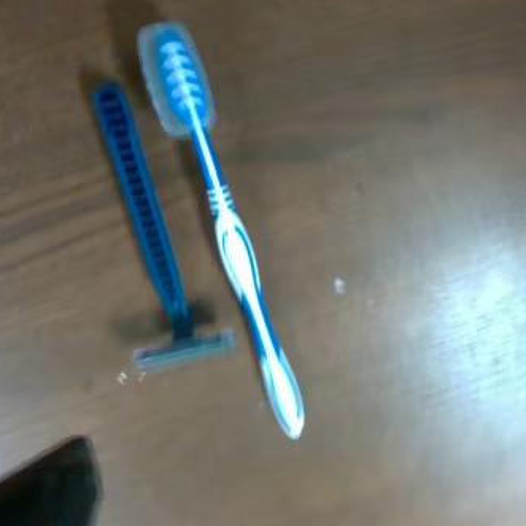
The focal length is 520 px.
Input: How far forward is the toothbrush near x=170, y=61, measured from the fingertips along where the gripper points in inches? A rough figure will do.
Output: About 5 in.
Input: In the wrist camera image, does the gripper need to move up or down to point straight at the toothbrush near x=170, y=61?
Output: Up.
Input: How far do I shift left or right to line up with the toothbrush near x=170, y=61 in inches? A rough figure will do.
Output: 2 in left.
